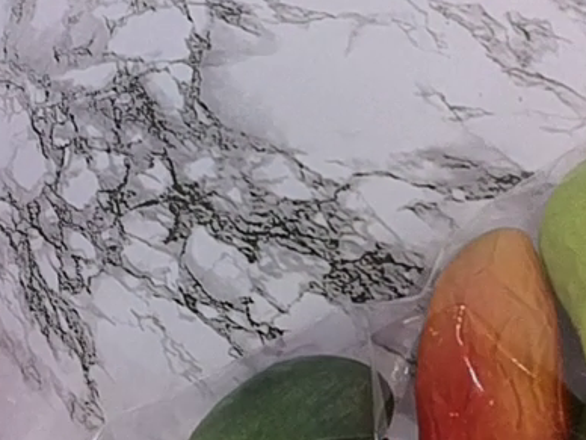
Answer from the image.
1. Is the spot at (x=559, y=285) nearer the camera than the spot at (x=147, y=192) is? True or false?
true
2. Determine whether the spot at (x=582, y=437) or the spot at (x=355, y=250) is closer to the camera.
spot at (x=582, y=437)
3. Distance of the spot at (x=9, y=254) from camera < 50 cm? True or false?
true
